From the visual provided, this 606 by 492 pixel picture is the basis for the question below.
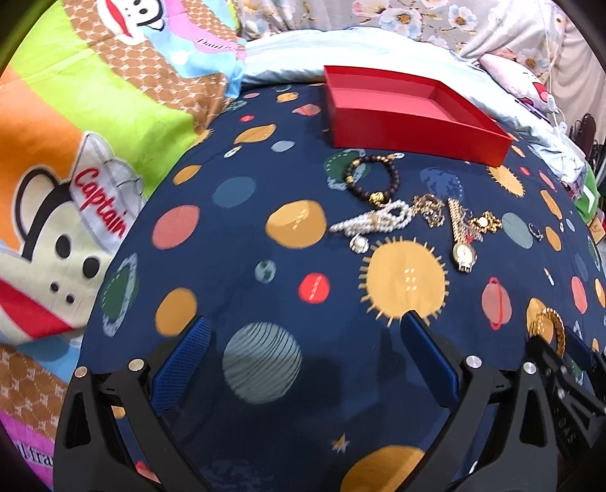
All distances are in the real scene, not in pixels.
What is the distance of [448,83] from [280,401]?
2.095 feet

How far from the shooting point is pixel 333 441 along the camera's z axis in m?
0.094

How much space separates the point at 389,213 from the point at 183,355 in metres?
0.173

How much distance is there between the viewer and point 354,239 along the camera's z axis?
0.168 m

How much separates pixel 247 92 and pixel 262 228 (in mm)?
378

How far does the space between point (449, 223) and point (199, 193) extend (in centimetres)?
23.4

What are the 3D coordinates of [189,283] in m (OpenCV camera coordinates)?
(-0.081, 0.027, 0.152)

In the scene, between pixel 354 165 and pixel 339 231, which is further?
pixel 354 165

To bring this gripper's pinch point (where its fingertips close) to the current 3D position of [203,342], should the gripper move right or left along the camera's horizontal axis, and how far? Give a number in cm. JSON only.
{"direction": "left", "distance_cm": 5.1}

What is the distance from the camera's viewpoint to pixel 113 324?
0.131 meters

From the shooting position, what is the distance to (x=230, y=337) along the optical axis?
0.428ft

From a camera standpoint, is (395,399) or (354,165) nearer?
(395,399)

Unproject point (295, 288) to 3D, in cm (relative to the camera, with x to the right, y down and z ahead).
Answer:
(-0.5, 2.8, 14.9)

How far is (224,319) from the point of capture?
0.137 meters

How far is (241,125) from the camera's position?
0.289 meters

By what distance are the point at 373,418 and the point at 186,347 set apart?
105 mm

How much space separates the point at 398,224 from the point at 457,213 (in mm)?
68

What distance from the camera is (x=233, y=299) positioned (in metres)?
0.145

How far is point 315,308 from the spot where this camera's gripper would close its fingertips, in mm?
13

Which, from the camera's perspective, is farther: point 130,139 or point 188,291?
point 130,139

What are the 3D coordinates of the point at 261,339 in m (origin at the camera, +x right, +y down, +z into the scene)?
(-0.025, 0.056, 0.130)

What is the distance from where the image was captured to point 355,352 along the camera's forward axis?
0.406 feet

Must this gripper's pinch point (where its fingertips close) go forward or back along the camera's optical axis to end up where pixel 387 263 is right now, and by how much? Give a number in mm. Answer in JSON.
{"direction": "forward", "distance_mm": 26}

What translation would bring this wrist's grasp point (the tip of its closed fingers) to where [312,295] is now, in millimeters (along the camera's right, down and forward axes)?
(6, -4, 15)

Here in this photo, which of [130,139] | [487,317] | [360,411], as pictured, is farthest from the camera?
[130,139]

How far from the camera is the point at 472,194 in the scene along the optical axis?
195 mm

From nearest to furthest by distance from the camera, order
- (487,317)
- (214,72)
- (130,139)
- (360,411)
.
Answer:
(360,411) < (487,317) < (130,139) < (214,72)
